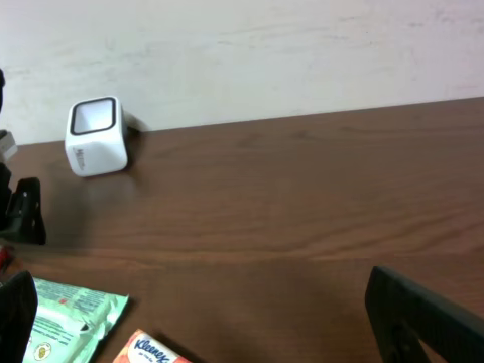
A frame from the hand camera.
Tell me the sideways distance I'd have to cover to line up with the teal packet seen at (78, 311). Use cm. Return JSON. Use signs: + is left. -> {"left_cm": 9.8}
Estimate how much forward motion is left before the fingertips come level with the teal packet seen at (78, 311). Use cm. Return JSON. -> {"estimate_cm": 12.4}
